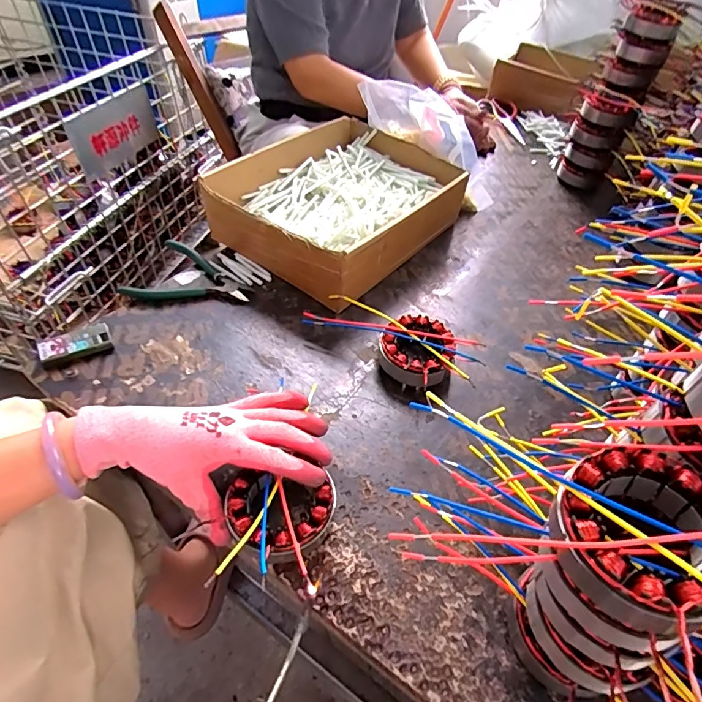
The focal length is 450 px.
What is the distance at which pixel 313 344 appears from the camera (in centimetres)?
53.7

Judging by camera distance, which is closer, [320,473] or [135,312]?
[320,473]

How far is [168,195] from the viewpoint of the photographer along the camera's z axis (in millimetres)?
1240

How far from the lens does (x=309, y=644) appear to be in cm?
68.0

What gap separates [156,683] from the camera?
0.763m

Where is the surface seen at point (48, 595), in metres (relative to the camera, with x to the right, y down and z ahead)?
(-0.247, 0.202, 0.386)

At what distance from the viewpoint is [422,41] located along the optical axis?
1.008 metres

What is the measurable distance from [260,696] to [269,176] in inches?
32.80

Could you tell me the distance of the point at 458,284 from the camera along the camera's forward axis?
0.629 m

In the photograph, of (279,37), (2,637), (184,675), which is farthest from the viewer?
(279,37)

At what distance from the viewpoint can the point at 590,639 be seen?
0.248 m

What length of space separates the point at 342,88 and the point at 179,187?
0.599m

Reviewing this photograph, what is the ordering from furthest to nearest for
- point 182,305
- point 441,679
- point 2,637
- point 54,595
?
point 182,305, point 54,595, point 2,637, point 441,679

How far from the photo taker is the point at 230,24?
3.869ft

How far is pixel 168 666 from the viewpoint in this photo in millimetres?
780

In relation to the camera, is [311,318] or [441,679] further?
[311,318]

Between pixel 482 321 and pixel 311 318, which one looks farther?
pixel 482 321

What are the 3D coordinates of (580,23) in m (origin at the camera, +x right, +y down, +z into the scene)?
(0.631, -0.895, 1.212)

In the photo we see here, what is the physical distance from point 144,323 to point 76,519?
8.75 inches

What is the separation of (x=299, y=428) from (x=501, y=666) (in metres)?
0.241

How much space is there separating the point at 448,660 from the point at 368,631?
6.3 centimetres

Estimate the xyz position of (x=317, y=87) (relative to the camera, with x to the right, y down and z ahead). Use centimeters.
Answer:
(-6.2, -50.1, 87.7)

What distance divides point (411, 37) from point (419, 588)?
1097 mm
